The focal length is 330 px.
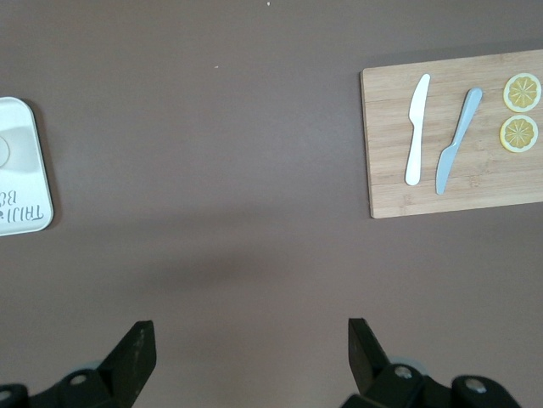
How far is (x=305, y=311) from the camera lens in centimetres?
57.0

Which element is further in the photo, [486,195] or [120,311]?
[120,311]

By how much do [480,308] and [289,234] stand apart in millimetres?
359

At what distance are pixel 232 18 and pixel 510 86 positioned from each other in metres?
0.450

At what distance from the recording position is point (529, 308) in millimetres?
565

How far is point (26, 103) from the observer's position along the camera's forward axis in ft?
1.754

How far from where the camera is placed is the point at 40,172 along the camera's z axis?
21.40 inches

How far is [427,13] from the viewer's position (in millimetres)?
513

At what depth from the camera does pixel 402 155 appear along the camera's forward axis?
20.68 inches

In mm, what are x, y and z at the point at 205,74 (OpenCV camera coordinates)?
(-109, -211, 527)

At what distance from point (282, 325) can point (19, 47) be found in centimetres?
63.2

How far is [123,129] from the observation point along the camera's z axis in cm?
53.8

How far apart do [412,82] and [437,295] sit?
1.172ft

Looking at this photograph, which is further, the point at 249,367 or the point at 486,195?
the point at 249,367

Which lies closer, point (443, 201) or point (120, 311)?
point (443, 201)

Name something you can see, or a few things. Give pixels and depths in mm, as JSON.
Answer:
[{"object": "tray", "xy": [30, 182], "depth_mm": 546}]

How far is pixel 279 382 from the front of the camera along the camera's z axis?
1.923 ft

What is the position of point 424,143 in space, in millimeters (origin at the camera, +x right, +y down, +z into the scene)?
(242, -99, 523)
